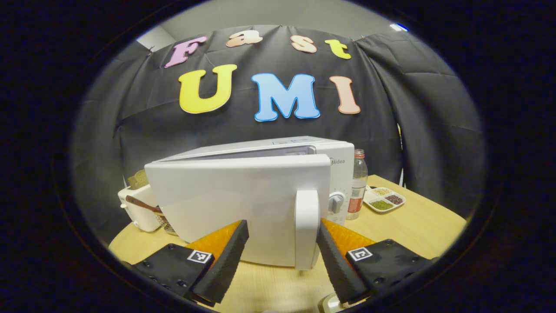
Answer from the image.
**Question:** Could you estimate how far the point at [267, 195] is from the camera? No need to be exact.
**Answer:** About 0.15 m

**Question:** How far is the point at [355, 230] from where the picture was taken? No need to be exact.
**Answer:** About 0.29 m

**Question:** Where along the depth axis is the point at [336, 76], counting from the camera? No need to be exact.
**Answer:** About 0.70 m

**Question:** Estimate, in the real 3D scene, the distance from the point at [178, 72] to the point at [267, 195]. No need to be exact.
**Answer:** About 0.96 m

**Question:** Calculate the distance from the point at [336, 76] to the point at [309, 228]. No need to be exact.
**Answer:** About 0.99 m

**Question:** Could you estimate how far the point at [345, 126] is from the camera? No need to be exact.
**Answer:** About 0.75 m

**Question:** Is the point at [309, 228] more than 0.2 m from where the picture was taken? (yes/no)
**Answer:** No

